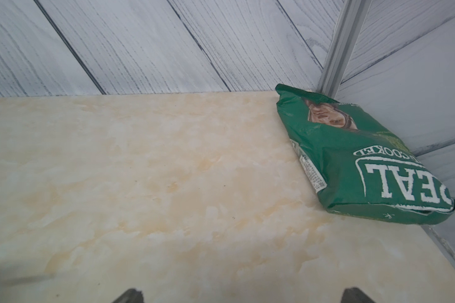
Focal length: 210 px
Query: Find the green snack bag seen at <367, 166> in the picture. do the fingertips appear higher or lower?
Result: lower
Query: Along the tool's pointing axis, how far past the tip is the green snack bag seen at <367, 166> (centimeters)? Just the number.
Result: 12.3
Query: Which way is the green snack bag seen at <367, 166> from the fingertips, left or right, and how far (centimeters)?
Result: right by 12.0
